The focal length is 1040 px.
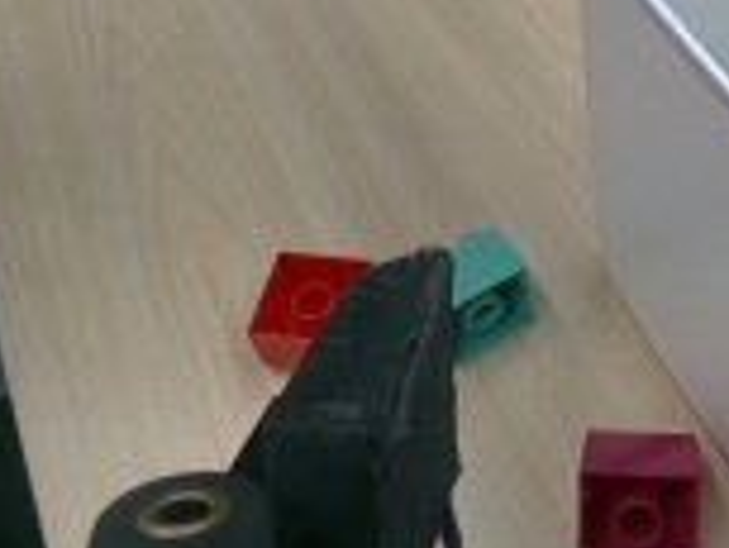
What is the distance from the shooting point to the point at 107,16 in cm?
45.9

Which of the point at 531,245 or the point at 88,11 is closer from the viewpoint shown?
the point at 531,245

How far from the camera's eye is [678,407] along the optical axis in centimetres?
29.9

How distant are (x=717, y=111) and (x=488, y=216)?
0.586 ft

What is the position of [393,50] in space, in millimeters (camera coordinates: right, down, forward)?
(13, -89, 417)

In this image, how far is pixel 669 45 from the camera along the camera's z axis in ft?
0.616

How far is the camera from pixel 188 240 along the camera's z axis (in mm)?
377

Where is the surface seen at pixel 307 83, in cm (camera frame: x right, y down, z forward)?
(-2.0, -7.4, 41.3)

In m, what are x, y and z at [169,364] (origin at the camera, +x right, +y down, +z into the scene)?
(-0.059, 0.029, 0.347)

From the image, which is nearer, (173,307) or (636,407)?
(636,407)

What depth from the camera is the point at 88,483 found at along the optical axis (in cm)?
32.7

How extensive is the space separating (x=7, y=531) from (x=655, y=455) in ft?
0.808

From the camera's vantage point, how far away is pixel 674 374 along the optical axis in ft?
0.969

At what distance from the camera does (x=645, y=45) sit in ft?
0.660

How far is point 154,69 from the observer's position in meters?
0.434

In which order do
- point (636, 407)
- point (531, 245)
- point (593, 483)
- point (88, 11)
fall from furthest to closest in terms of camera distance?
point (88, 11), point (531, 245), point (636, 407), point (593, 483)

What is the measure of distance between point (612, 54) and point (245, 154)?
198 millimetres

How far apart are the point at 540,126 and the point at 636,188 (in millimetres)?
127

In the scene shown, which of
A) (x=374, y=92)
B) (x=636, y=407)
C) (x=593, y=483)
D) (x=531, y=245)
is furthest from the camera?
(x=374, y=92)

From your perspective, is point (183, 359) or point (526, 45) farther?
point (526, 45)

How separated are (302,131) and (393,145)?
3.6 cm

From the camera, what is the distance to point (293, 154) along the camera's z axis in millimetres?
392

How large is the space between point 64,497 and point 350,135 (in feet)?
0.514
